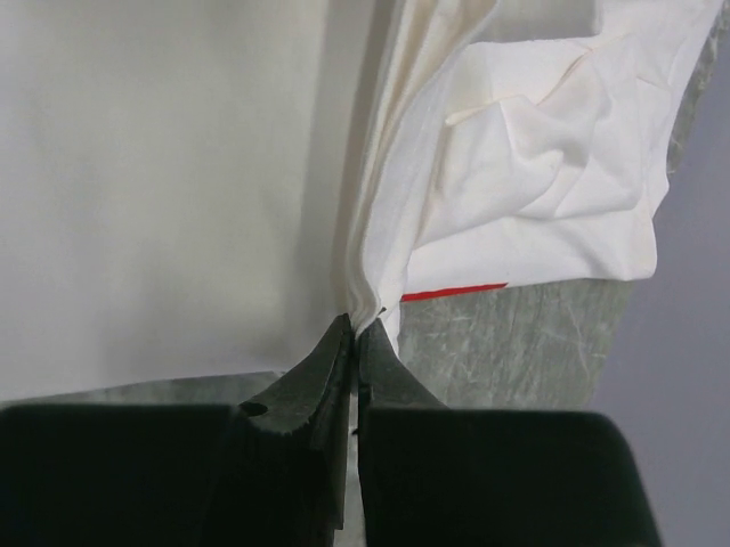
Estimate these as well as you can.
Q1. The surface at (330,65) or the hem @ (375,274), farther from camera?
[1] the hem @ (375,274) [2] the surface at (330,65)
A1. [2]

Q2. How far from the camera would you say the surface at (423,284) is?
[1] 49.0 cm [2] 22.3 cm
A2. [2]

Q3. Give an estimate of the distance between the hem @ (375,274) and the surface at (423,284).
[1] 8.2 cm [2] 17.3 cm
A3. [1]

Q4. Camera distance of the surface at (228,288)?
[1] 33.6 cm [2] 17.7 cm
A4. [2]

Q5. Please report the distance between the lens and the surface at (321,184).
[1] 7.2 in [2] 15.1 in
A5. [1]

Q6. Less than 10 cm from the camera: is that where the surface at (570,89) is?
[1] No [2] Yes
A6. [1]

